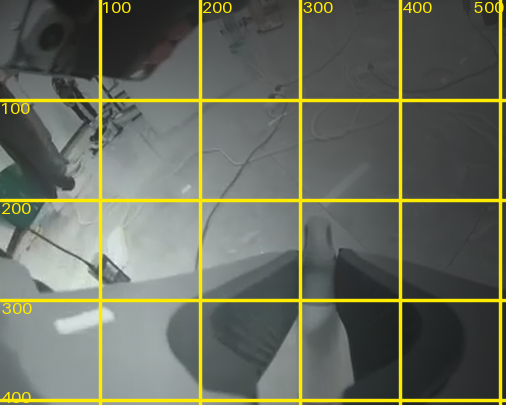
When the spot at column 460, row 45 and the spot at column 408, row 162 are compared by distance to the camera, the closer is the spot at column 408, row 162.
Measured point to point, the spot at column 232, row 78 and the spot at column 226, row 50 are 20.7 centimeters apart.
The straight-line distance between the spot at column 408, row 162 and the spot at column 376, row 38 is 115.7 centimeters.
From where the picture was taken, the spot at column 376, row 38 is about 100.7 centimeters away.
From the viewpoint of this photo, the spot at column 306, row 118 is 84.1 centimeters away.
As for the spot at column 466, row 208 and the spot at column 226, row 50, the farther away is the spot at column 226, row 50.
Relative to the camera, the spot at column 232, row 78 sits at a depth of 142.4 centimeters.
